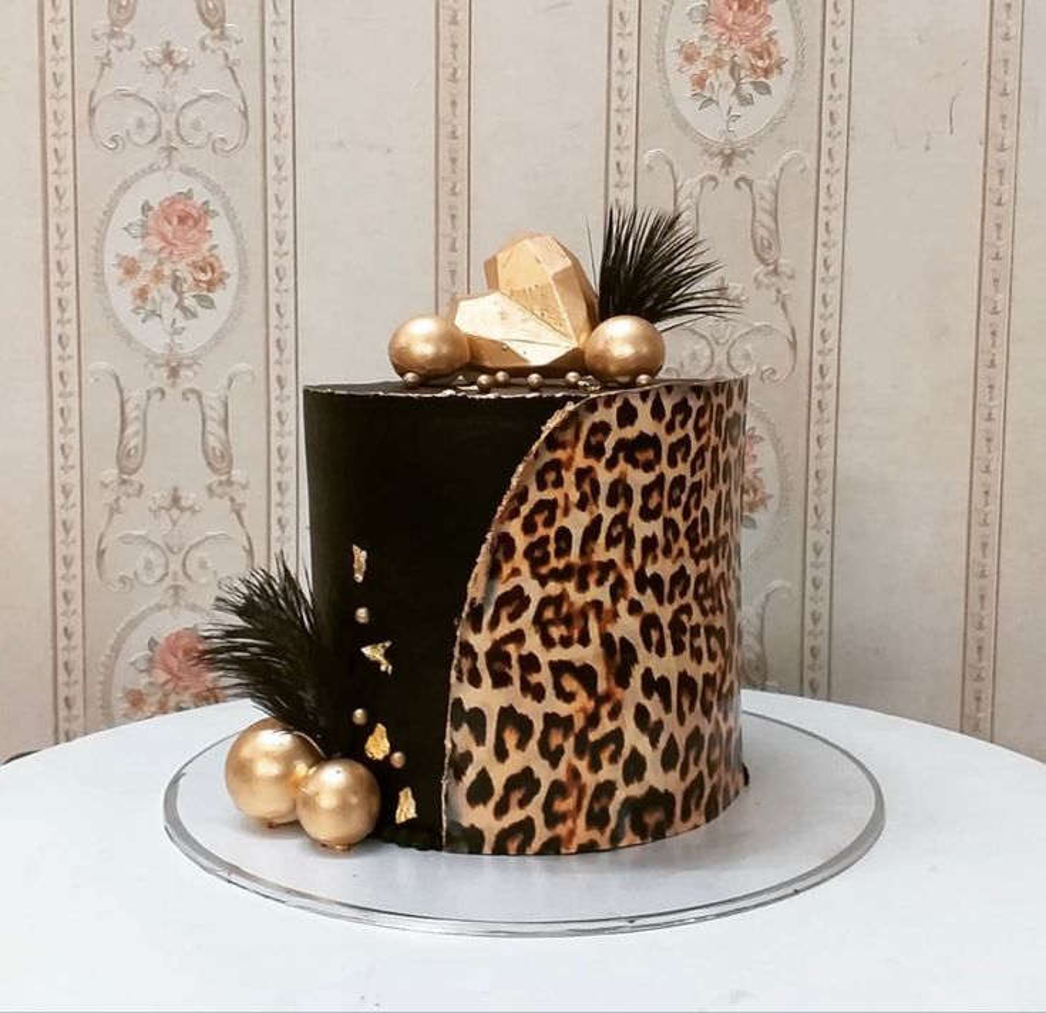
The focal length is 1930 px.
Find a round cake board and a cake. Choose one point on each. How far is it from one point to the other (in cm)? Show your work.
Round cake board: pixel (557, 889), depth ≈ 64.1 cm
Cake: pixel (511, 574), depth ≈ 66.6 cm
Difference in the image plane ≈ 10.5 cm
Depth difference = 66.6 − 64.1 = 2.5 cm
Total distance = √(difference in the image plane² + depth difference²) = √(10.5² + 2.5²) = 10.8 cm
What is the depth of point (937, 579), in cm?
89.5
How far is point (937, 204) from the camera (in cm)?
87.1
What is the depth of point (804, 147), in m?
0.88
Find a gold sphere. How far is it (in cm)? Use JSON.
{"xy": [268, 770], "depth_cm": 67.8}
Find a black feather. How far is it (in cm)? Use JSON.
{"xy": [283, 656], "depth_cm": 70.5}
